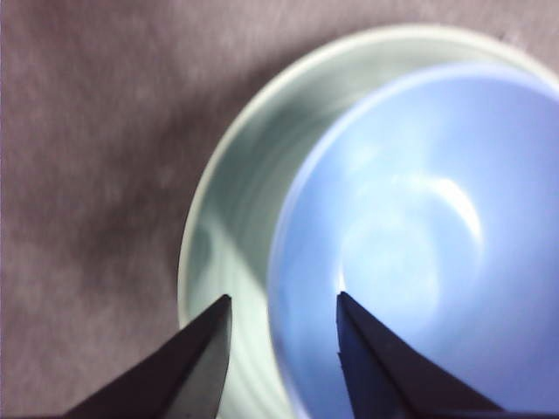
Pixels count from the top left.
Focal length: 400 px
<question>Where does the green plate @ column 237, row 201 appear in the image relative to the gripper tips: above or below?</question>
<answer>above</answer>
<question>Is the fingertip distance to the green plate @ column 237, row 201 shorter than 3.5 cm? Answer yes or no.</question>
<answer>no</answer>
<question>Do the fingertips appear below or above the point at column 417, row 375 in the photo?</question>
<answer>above</answer>
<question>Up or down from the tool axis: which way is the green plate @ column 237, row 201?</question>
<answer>up</answer>
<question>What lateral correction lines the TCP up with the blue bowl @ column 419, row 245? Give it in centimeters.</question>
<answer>right 5.7 cm</answer>
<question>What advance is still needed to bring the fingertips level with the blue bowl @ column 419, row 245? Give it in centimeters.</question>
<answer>about 5.2 cm</answer>
